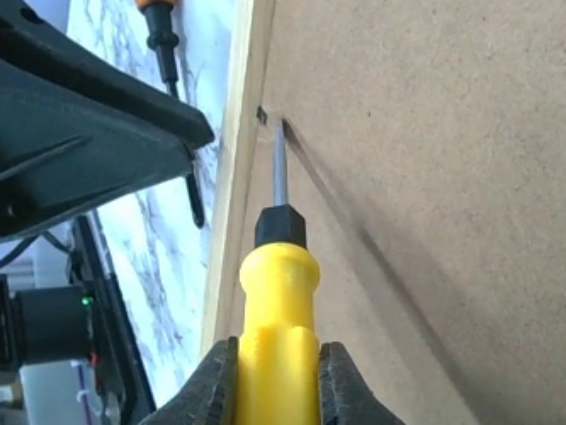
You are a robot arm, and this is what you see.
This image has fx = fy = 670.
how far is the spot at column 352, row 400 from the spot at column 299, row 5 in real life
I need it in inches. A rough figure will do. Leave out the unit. 5
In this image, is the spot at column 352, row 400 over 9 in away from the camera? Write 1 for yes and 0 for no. 0
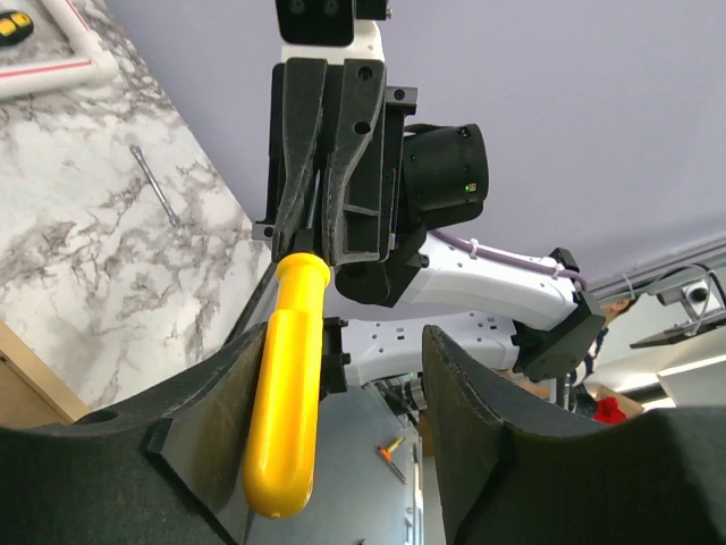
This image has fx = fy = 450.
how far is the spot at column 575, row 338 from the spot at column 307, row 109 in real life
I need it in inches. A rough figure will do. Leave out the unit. 14
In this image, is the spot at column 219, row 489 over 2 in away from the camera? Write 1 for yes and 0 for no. 1
